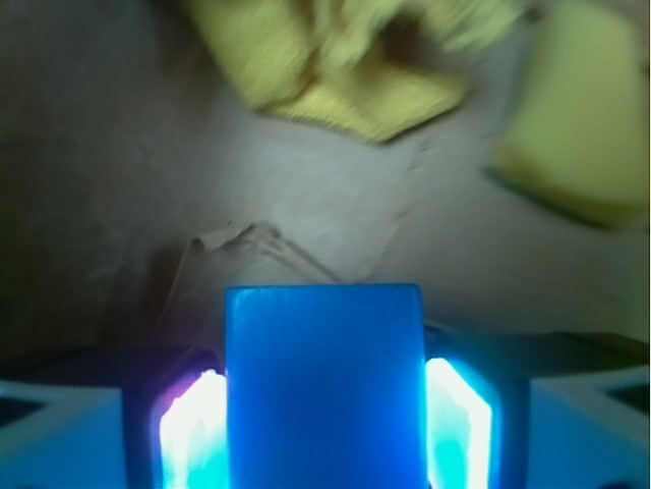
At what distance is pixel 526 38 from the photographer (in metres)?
0.102

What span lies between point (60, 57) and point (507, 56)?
0.432 feet

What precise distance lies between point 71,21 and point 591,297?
16.8 cm

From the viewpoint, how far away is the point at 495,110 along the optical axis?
0.343ft

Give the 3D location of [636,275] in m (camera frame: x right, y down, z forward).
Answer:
(0.105, 0.008, 0.097)

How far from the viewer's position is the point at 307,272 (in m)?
0.111

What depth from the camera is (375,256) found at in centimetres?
10.8

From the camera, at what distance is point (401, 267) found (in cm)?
10.7

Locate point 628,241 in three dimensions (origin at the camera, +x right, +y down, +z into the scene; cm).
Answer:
(10.2, -0.2, 9.8)

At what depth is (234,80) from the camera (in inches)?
4.01

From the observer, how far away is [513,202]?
0.104 metres

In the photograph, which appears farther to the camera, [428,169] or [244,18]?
[428,169]

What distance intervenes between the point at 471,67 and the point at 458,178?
0.121 ft

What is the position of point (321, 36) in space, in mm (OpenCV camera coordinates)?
(3, -47, 72)

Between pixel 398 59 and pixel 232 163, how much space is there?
6.5cm

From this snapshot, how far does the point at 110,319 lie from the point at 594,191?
0.477 ft

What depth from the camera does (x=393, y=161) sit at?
109 mm

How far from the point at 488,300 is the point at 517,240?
0.82 inches

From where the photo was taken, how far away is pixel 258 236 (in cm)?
11.2

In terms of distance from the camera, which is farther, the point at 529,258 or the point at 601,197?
the point at 529,258
